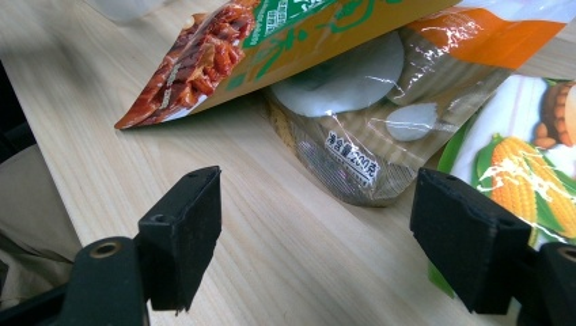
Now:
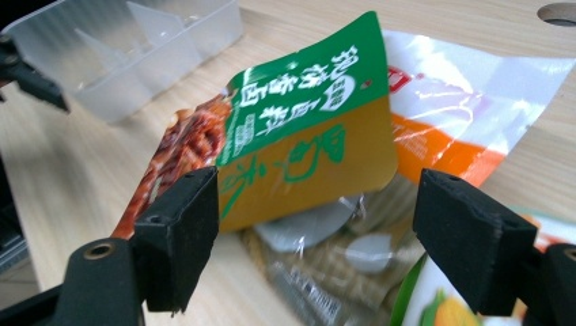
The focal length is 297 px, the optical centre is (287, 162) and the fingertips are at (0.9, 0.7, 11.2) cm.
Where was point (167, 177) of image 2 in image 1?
[186, 63]
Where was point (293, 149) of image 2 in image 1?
[340, 9]
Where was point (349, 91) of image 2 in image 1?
out of view
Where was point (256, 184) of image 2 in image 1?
[295, 46]
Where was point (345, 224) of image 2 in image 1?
[386, 96]
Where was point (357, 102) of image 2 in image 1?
out of view
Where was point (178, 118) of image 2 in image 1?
[195, 21]
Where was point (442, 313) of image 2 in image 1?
[499, 150]
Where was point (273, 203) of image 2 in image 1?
[319, 52]
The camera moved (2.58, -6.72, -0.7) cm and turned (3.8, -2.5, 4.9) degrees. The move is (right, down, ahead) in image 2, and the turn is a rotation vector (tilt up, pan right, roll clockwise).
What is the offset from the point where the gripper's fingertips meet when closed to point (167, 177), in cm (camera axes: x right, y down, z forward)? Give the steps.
Match in image 1: (186, 63)
Lens distortion: small
Without the rotation = (186, 63) rotated by (-3.8, 2.5, -4.9) degrees = (195, 94)
Parallax in y = 94 - 177 = -83 px
Pixels from centre = 94 - 162 = -68 px
Depth = (focal length × move down - pixels from centre × move ahead) / parallax = (297 × (-6.72) - (-68) × (-0.7)) / (-83) = (-1995.84 - 47.6) / (-83) = -2043.44 / (-83) = 24.6 cm
Right of the camera = (x - centre x) × depth / focal length = (167 - 287) × 24.6 / 297 = -9.9 cm
Down from the camera = (y - centre y) × depth / focal length = (177 - 162) × 24.6 / 297 = 1.2 cm
From the fingertips = (right, down, depth) - fingertips = (-9.9, 1.2, 24.6) - (0.9, 0.7, 11.2) = (-10.8, 0.5, 13.4) cm
Is that point where the fingertips would close? no
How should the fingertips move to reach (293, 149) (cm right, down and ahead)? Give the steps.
Match in image 1: (340, 9)
Lens distortion: small
Without the rotation = (340, 9) rotated by (-3.8, 2.5, -4.9) degrees = (339, 28)
Parallax in y = 28 - 149 = -121 px
Pixels from centre = 28 - 162 = -134 px
Depth = (focal length × move down - pixels from centre × move ahead) / parallax = (297 × (-6.72) - (-134) × (-0.7)) / (-121) = (-1995.84 - 93.8) / (-121) = -2089.64 / (-121) = 17.3 cm
Right of the camera = (x - centre x) × depth / focal length = (293 - 287) × 17.3 / 297 = 0.3 cm
Down from the camera = (y - centre y) × depth / focal length = (149 - 162) × 17.3 / 297 = -0.8 cm
From the fingertips = (right, down, depth) - fingertips = (0.3, -0.8, 17.3) - (0.9, 0.7, 11.2) = (-0.6, -1.5, 6.1) cm
Is that point where the fingertips would close? no
